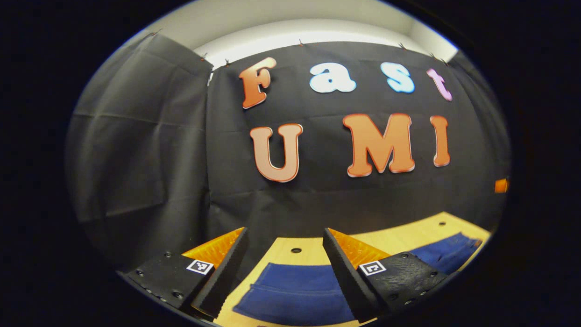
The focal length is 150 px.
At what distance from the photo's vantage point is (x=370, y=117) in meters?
0.611

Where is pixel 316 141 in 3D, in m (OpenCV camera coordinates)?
(0.121, -0.118, 0.684)

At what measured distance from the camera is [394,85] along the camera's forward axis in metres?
0.541

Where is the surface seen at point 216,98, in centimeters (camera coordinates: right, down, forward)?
(-47.4, -48.1, 79.6)

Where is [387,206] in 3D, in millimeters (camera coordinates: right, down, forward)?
(539, 264, 667)

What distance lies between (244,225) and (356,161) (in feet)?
2.493

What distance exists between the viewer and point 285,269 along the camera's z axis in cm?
47.9

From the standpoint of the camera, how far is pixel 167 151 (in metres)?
0.582

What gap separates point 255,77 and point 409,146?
3.093 feet

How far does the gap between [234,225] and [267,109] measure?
0.792 m

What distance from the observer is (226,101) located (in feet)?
2.618

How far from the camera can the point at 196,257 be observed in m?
0.074

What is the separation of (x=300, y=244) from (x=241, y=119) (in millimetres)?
876

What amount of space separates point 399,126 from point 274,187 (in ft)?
2.460

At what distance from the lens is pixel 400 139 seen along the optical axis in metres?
0.590

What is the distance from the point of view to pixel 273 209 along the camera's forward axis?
811mm

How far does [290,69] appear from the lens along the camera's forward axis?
0.665m

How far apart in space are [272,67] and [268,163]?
0.634m
